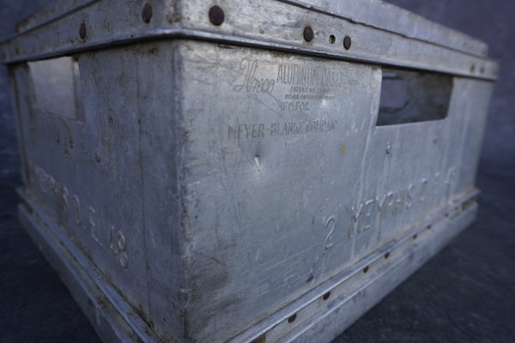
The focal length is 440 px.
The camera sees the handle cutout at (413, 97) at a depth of 19.5 inches.
